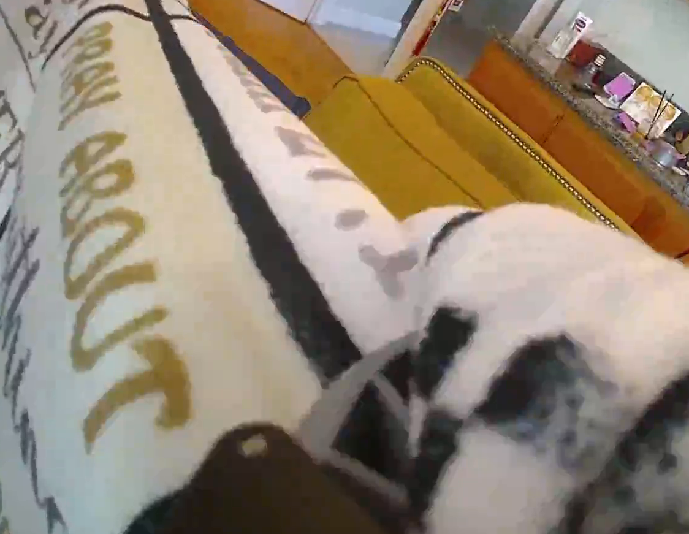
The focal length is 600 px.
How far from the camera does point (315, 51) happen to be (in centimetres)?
342.1

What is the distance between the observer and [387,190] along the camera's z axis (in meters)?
0.948

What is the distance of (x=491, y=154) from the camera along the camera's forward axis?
1.076 m

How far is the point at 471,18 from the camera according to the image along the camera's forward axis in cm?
242.5

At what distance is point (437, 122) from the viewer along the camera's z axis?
115.0 centimetres

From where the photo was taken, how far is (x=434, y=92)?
1164mm

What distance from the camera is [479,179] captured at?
3.137ft

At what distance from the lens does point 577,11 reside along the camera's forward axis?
2.345m
